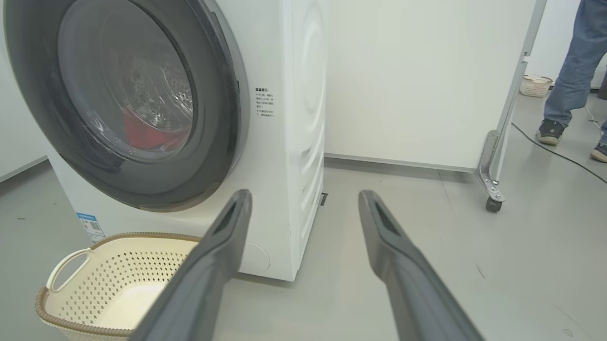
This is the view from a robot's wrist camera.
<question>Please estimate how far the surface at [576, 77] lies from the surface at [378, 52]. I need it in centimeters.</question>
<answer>104.2 centimeters</answer>
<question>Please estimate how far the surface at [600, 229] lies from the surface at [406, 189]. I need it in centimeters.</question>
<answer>59.4 centimeters</answer>
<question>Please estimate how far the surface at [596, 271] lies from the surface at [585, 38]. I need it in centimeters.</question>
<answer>105.9 centimeters</answer>
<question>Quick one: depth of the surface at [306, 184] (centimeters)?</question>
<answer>65.5 centimeters</answer>
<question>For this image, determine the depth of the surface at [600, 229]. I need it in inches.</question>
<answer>33.0 inches</answer>
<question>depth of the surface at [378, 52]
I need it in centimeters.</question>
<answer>91.4 centimeters</answer>
